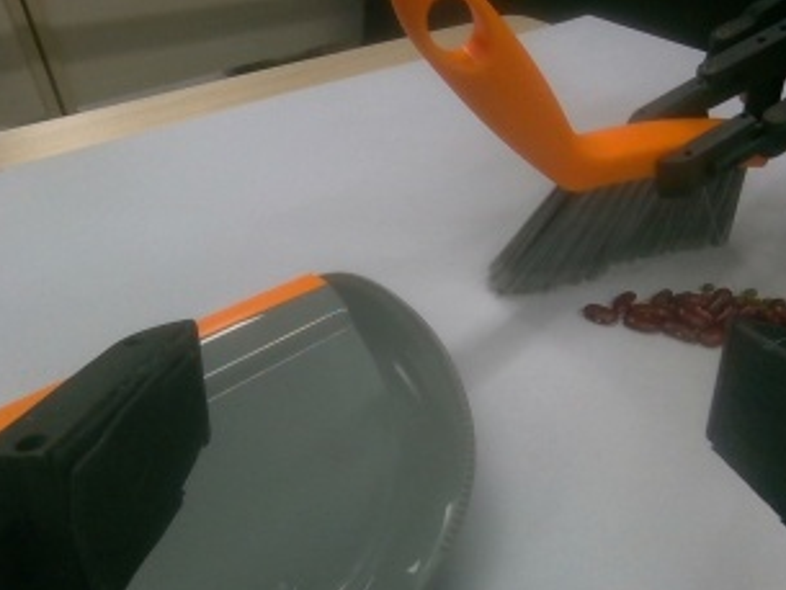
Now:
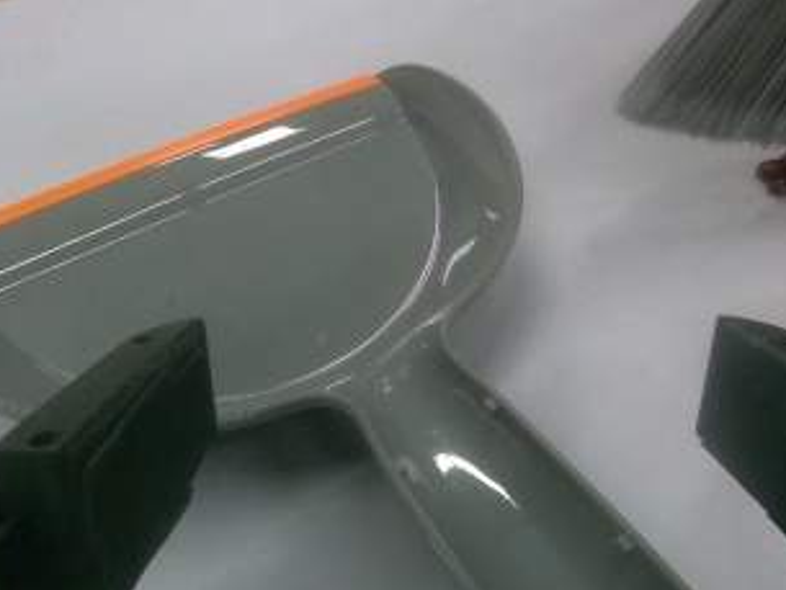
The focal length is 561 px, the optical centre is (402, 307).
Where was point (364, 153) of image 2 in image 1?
[315, 363]
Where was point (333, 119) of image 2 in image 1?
[284, 327]
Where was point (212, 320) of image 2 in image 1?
[166, 572]
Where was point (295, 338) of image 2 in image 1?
out of view
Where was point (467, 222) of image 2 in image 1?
[419, 442]
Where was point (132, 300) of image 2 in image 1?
hidden
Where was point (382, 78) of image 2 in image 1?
[326, 279]
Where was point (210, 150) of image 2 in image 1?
hidden
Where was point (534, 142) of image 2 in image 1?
[474, 346]
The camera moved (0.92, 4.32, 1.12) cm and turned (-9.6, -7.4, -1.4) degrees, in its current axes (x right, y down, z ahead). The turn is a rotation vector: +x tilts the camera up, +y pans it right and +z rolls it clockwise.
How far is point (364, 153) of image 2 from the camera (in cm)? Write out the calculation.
Same point in image 1: (315, 363)
Lens distortion: small
Corrected for the turn = (315, 363) rotated by (9.6, 7.4, 1.4) degrees = (388, 267)
Disparity in y = 267 - 153 = 114 px
Pixels from centre = 267 - 307 = -40 px
Depth = (focal length * move down - pixels from centre * move ahead) / disparity = (561 * 4.32 - (-40) * 1.12) / 114 = (2423.52 - (-44.8)) / 114 = 2468.32 / 114 = 21.7 cm
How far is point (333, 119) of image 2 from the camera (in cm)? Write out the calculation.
Same point in image 1: (284, 327)
Lens distortion: small
Corrected for the turn = (284, 327) rotated by (9.6, 7.4, 1.4) degrees = (358, 231)
Disparity in y = 231 - 119 = 112 px
Pixels from centre = 231 - 307 = -76 px
Depth = (focal length * move down - pixels from centre * move ahead) / disparity = (561 * 4.32 - (-76) * 1.12) / 112 = (2423.52 - (-85.12)) / 112 = 2508.64 / 112 = 22.4 cm
